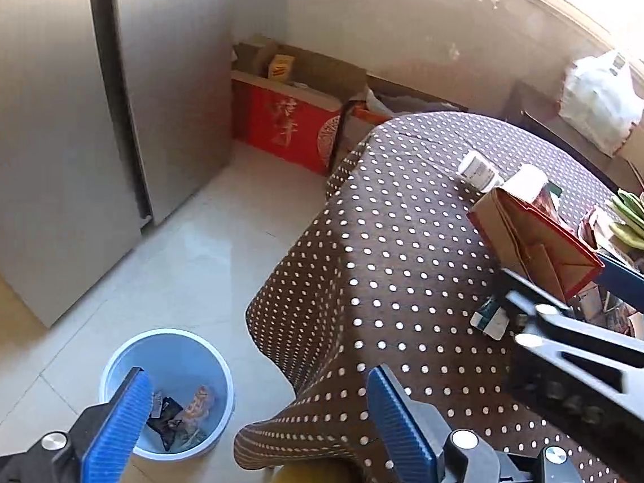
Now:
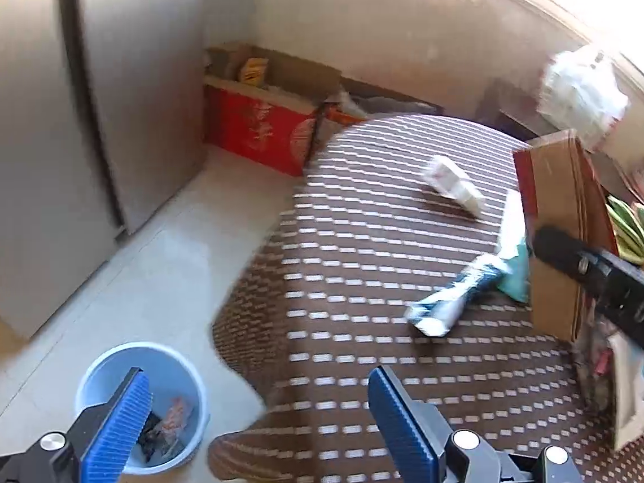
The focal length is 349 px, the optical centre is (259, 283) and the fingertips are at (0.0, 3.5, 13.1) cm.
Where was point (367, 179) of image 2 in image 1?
[404, 172]
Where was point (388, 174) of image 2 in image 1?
[424, 166]
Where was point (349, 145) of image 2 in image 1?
[383, 140]
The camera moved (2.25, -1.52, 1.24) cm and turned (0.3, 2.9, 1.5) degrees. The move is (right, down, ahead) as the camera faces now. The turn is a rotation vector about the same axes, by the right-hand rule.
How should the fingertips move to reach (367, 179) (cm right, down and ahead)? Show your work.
Match in image 1: (404, 172)
Lens distortion: too large to triangulate
Estimated depth ≈ 26.7 cm
Right of the camera ≈ 8.8 cm
Down from the camera ≈ -8.6 cm
From the fingertips = (right, down, depth) − fingertips = (8.8, -8.6, 26.7) − (0.0, 3.5, 13.1) = (8.8, -12.1, 13.6) cm
Between the fingers? no
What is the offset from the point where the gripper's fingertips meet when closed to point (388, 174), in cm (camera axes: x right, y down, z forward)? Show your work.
Match in image 1: (424, 166)
Lens distortion: too large to triangulate
Estimated depth ≈ 27.4 cm
Right of the camera ≈ 11.0 cm
Down from the camera ≈ -9.4 cm
From the fingertips = (right, down, depth) − fingertips = (11.0, -9.4, 27.4) − (0.0, 3.5, 13.1) = (11.0, -12.9, 14.3) cm
Between the fingers? no
